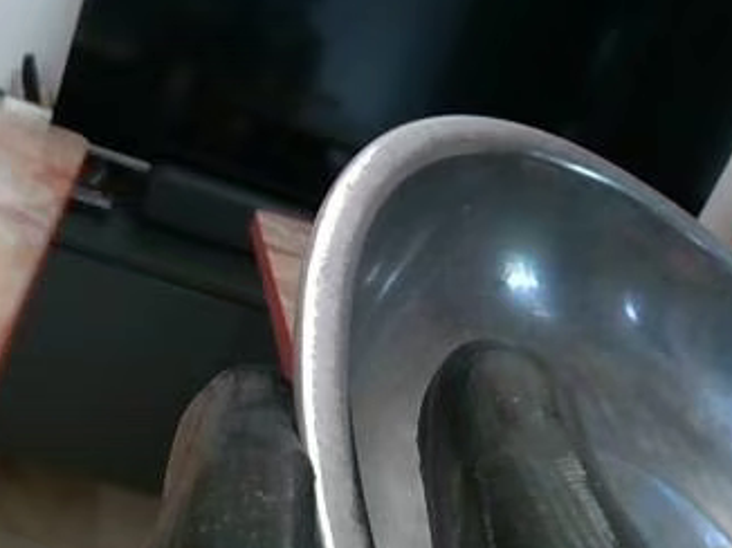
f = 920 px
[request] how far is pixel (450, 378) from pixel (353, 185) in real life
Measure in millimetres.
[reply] 40
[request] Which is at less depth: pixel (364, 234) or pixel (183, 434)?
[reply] pixel (183, 434)
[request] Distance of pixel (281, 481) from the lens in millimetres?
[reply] 73
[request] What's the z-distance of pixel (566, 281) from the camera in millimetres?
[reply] 188
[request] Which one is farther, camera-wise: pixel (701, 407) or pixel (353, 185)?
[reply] pixel (701, 407)
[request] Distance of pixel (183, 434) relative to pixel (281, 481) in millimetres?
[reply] 22
